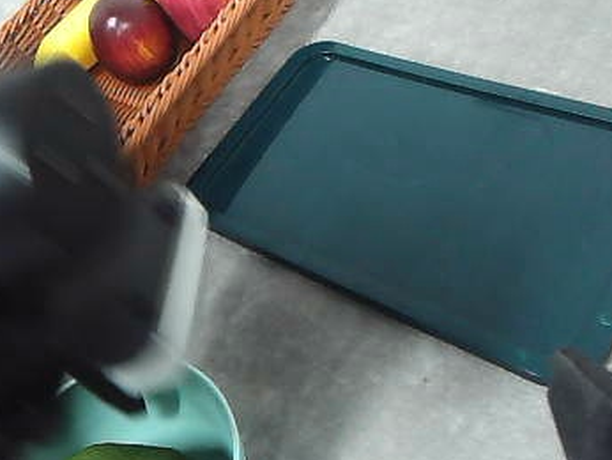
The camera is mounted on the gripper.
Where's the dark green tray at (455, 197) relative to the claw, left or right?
Right.

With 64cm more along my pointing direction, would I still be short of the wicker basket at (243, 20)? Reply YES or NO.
NO.

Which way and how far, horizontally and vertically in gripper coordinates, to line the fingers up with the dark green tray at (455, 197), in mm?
111mm right, then 95mm down.

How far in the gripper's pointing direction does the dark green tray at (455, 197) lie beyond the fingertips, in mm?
Roughly 307mm.

